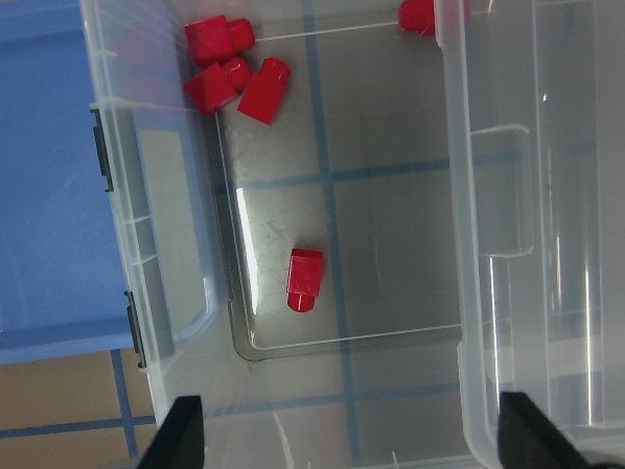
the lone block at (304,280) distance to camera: 17.9 inches
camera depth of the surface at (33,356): 18.0 inches
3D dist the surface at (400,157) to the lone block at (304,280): 5.9 inches
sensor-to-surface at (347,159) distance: 18.4 inches
